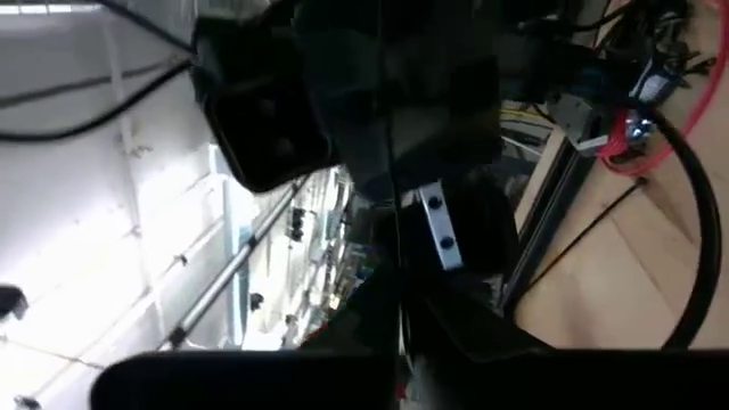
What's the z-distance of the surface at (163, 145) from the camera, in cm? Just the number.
325.6

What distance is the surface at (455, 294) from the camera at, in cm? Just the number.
8.0

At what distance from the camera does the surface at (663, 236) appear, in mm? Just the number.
312

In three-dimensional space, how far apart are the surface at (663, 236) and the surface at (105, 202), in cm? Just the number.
331.9

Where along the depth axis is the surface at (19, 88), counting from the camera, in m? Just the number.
2.039

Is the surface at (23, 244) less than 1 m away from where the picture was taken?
No.

